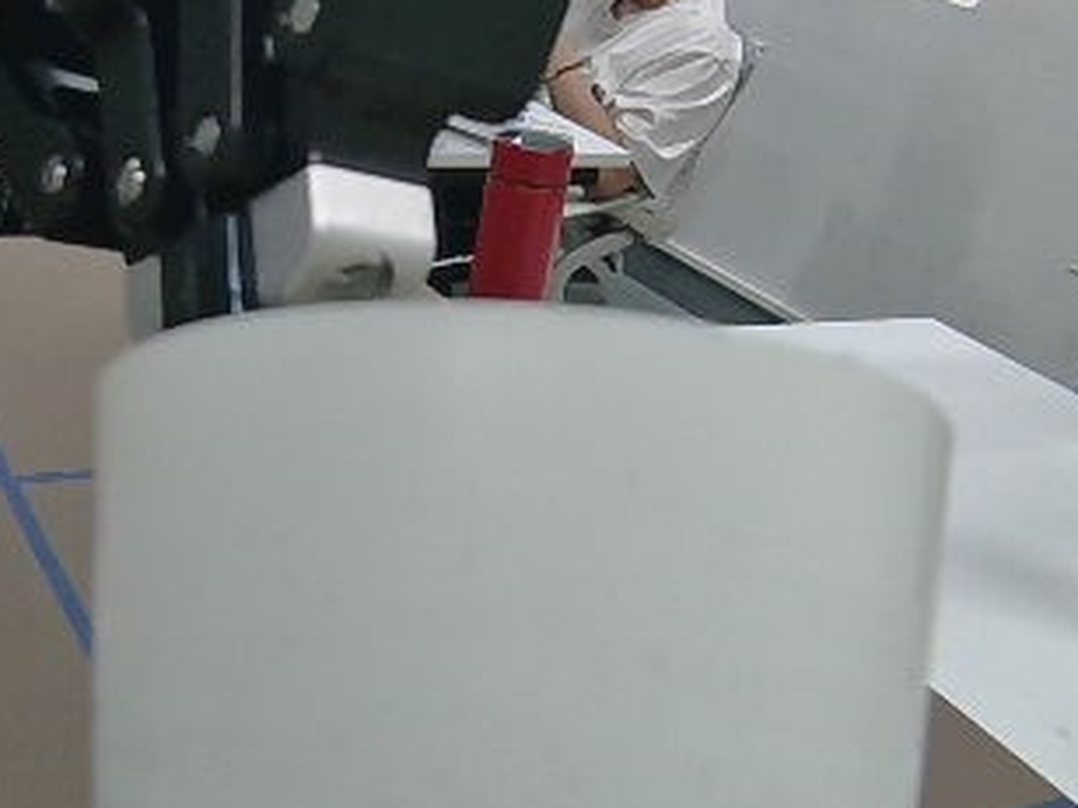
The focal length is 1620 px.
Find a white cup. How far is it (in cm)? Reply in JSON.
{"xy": [509, 771], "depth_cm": 12.9}
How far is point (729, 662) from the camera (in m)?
0.132
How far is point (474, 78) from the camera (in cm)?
19.8
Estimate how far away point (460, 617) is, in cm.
12.9
